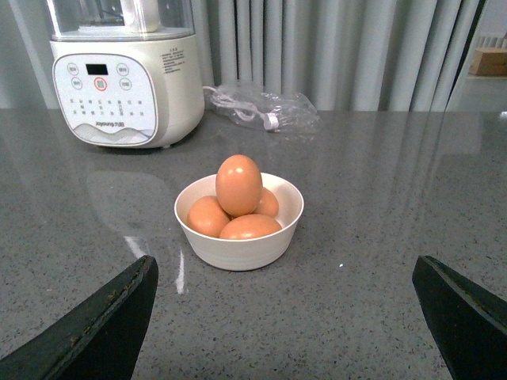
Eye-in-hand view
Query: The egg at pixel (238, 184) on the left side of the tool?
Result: yes
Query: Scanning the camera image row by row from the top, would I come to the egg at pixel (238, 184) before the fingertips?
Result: Yes.
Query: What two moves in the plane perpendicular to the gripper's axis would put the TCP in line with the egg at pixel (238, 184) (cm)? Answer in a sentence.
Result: Aligning the claw with the egg at pixel (238, 184) in the tool frame takes 2.2 cm left and 6.0 cm down.
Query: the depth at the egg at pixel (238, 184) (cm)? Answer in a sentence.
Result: The camera is separated from the egg at pixel (238, 184) by 27.3 cm.
